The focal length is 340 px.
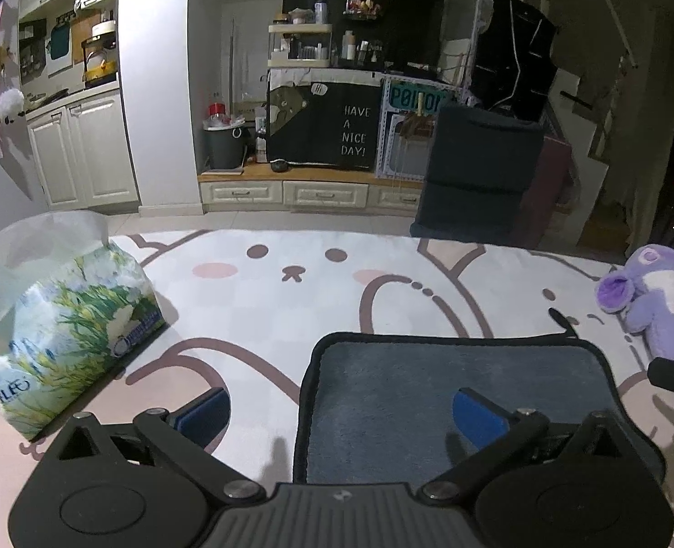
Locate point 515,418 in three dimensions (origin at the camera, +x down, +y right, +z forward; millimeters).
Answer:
(45, 58, 92)

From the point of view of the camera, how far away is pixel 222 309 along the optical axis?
30.2 centimetres

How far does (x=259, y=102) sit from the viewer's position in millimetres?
1962

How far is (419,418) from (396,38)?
2153 mm

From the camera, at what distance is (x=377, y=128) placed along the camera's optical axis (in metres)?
1.748

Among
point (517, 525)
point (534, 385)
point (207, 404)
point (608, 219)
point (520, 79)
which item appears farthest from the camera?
point (608, 219)

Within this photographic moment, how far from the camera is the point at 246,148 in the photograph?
1.881m

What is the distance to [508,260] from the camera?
40.2 cm

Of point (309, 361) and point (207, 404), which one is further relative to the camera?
point (309, 361)

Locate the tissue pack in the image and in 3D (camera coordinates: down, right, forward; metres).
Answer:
(74, 316), at (0.025, -0.191, 0.192)

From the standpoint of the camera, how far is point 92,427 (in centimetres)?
7.3

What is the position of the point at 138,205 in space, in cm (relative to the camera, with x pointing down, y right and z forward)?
(-47.8, -128.4, 191.3)

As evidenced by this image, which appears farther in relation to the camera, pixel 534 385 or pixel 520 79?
pixel 520 79

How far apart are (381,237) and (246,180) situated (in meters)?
1.611

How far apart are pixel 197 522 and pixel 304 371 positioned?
0.213 meters

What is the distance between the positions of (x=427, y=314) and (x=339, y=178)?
5.417 ft

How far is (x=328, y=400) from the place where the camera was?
224 millimetres

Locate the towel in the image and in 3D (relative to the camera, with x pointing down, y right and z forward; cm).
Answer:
(403, 396), at (8.8, 4.8, 23.1)

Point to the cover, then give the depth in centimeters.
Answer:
(297, 307), 30.8 centimeters

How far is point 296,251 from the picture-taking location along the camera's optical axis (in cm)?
37.8
